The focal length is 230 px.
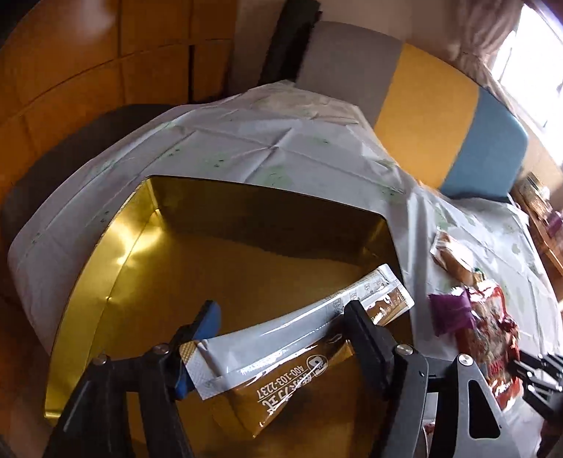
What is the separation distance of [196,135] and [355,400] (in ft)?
1.530

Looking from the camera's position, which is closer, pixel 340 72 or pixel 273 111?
pixel 273 111

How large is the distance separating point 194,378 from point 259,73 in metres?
1.366

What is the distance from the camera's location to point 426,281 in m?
0.239

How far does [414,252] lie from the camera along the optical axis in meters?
0.266

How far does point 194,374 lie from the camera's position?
0.220ft

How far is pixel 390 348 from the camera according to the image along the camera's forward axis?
72 millimetres

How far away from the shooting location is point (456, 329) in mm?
185

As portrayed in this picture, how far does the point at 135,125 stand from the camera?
1.363 feet

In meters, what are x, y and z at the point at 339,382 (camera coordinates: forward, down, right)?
(0.159, 0.132, 0.051)

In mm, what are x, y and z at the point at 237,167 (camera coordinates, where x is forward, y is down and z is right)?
(331, -93, -67)

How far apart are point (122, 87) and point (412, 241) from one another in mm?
949

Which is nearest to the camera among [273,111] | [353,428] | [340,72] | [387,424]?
[387,424]

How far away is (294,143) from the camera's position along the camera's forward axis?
0.399 metres

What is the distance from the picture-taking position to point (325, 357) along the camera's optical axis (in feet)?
0.307

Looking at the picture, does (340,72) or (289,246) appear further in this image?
(340,72)

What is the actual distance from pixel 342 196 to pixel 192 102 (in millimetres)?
1021
